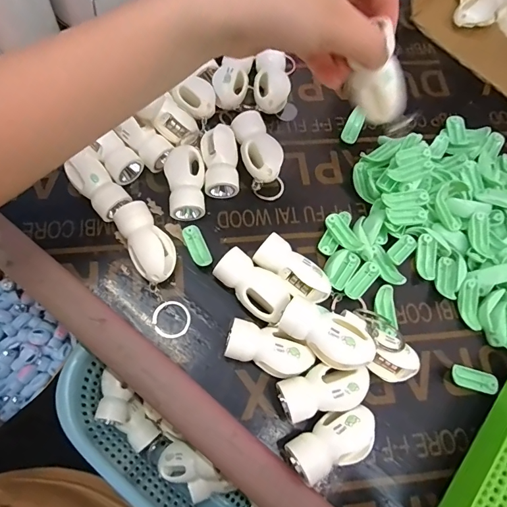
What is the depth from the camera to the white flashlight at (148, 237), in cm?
32.0
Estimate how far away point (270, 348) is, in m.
0.281
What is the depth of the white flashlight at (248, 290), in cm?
31.3
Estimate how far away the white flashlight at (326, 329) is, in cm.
27.8
